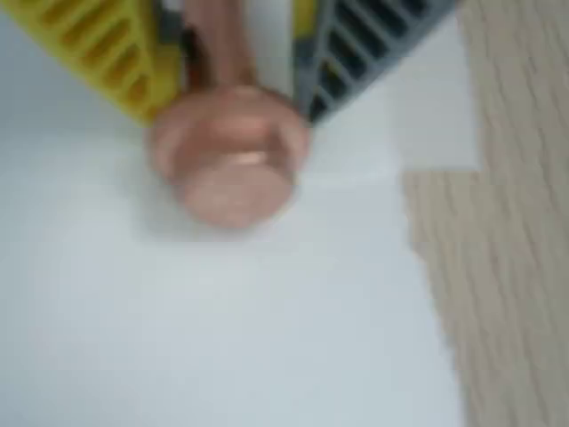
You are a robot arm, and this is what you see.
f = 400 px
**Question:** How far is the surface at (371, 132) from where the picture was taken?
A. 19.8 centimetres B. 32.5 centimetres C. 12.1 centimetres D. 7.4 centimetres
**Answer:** C.

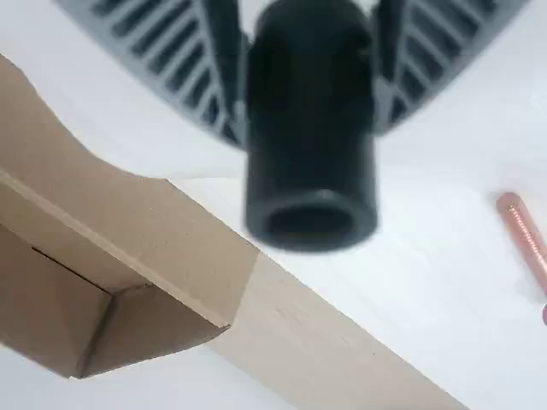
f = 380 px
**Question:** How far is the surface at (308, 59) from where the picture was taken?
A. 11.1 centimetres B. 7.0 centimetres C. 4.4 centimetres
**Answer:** A.

